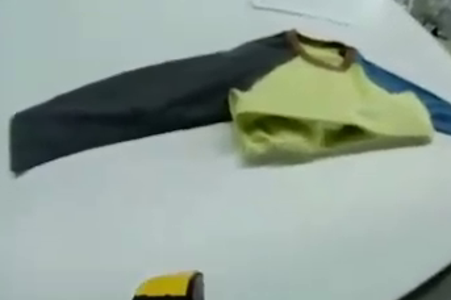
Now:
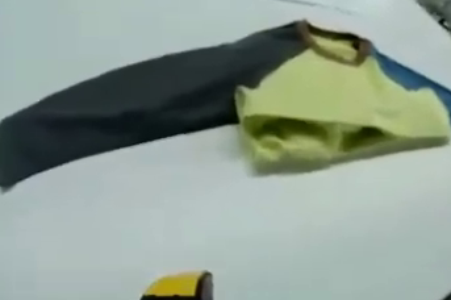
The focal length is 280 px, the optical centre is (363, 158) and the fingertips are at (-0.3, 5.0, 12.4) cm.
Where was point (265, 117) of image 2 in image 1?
[256, 114]
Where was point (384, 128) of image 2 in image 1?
[366, 127]
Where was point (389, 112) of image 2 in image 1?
[372, 113]
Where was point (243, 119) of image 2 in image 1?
[236, 116]
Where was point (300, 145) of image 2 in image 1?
[285, 139]
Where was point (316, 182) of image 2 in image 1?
[302, 175]
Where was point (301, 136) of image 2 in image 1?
[287, 132]
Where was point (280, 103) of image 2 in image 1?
[270, 103]
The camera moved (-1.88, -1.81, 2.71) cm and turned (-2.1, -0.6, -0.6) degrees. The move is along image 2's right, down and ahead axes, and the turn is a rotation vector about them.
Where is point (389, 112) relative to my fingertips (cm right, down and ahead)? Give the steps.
Same point in image 1: (372, 113)
Lens distortion: too large to triangulate
Depth ~ 35.4 cm
Right of the camera = (x - centre x) * depth / focal length = (389 - 363) * 35.4 / 280 = 3.3 cm
Down from the camera = (y - centre y) * depth / focal length = (112 - 158) * 35.4 / 280 = -5.8 cm
From the fingertips = (right, down, depth) - fingertips = (3.3, -5.8, 35.4) - (-0.3, 5.0, 12.4) = (3.6, -10.8, 23.0) cm
Between the fingers? no
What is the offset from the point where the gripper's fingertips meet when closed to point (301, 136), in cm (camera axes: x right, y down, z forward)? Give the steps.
Same point in image 1: (287, 132)
Lens distortion: small
With the camera's turn undone = (287, 132) rotated by (2.1, 0.6, 0.6) degrees = (290, 121)
Parallax in y = 121 - 136 = -15 px
Pixels from centre = 121 - 158 = -37 px
Depth = (focal length * move down - pixels from centre * move ahead) / parallax = (280 * (-1.81) - (-37) * 2.71) / (-15) = (-506.8 - (-100.27)) / (-15) = -406.53 / (-15) = 27.1 cm
Right of the camera = (x - centre x) * depth / focal length = (301 - 363) * 27.1 / 280 = -6.0 cm
Down from the camera = (y - centre y) * depth / focal length = (136 - 158) * 27.1 / 280 = -2.1 cm
From the fingertips = (right, down, depth) - fingertips = (-6.0, -2.1, 27.1) - (-0.3, 5.0, 12.4) = (-5.7, -7.1, 14.7) cm
Between the fingers? no
